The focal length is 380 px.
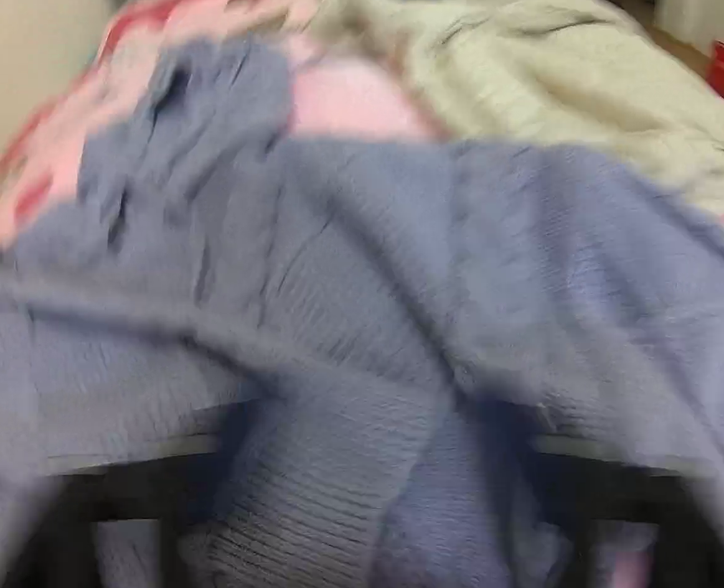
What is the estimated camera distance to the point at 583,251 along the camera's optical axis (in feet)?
0.452

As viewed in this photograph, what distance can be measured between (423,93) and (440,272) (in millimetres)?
180

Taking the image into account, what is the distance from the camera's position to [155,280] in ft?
0.651

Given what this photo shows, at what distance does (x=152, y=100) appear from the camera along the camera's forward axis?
339 millimetres

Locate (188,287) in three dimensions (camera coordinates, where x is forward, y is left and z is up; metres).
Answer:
(0.193, 0.094, 0.003)

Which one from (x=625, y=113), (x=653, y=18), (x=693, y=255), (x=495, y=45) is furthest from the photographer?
(x=653, y=18)

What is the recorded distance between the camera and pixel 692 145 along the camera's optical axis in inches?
6.29

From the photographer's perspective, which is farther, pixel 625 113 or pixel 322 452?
pixel 625 113

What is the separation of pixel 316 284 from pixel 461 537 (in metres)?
0.126

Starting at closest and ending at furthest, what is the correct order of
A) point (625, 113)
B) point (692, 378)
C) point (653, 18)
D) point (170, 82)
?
point (692, 378) → point (625, 113) → point (170, 82) → point (653, 18)

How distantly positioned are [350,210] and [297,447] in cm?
11.3

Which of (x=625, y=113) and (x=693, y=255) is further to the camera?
(x=625, y=113)

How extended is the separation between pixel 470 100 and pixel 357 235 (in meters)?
0.134

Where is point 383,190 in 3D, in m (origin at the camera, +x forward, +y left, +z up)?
(0.179, -0.010, 0.050)

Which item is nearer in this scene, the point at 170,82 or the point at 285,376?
the point at 285,376

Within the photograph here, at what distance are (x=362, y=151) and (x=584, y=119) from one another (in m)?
0.143

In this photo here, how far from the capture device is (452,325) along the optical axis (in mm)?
141

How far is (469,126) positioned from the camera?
0.716 feet

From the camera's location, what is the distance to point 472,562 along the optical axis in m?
0.099

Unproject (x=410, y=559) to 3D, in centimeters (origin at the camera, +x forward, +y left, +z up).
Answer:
(10.3, -1.5, -8.7)

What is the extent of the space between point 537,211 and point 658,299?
0.214 feet

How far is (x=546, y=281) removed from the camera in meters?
0.142

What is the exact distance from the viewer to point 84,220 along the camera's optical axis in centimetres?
25.2
